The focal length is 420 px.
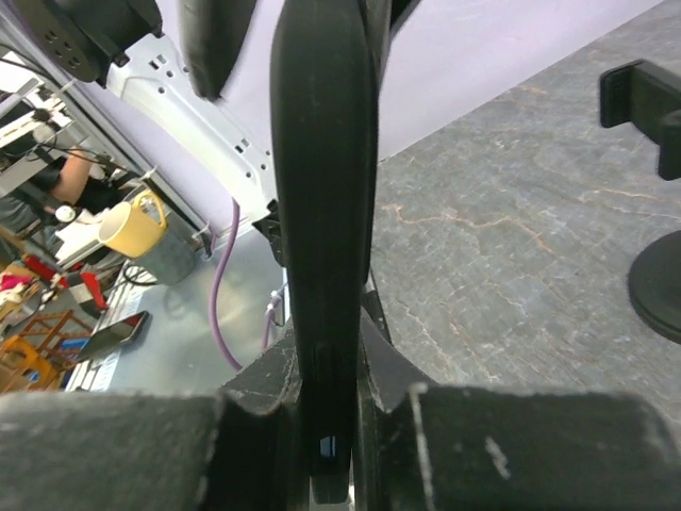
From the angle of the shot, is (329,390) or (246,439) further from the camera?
(329,390)

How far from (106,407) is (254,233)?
753 mm

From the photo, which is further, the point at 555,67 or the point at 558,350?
the point at 555,67

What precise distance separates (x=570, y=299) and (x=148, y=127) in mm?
674

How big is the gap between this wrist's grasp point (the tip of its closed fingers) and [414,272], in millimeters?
352

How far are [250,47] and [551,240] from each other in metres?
0.528

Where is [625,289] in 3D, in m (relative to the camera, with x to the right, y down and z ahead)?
(0.241, 0.028, 0.346)

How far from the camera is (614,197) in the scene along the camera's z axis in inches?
16.35

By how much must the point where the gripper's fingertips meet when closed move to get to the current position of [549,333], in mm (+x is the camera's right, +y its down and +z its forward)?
(182, 45, 204)

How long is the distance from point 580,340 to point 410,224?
0.267 meters

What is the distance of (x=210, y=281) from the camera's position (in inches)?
28.84

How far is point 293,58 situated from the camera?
0.048 meters

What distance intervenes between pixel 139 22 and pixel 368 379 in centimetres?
41.6

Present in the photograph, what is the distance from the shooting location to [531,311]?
1.236 ft

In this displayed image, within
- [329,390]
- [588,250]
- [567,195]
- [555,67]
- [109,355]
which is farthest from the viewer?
[109,355]

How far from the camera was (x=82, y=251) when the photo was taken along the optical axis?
45.36 inches

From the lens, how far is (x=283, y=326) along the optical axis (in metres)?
0.543

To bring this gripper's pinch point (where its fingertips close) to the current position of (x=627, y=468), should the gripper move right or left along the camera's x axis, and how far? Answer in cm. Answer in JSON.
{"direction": "right", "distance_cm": 2.3}

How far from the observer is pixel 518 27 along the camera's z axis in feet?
2.212

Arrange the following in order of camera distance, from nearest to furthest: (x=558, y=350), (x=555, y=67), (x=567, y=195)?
(x=558, y=350) < (x=567, y=195) < (x=555, y=67)

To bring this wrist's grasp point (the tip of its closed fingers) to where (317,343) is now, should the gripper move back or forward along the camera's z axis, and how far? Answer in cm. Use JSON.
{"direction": "back", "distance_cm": 7.2}

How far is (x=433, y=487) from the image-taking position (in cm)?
3.6

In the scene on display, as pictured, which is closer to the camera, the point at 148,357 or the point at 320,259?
the point at 320,259

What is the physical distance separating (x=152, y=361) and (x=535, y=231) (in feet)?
1.892

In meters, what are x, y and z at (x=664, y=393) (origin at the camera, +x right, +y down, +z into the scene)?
(0.224, 0.094, 0.283)

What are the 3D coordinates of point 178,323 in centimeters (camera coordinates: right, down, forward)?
(-26.7, 11.1, 69.0)

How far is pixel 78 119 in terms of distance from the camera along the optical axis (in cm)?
65.2
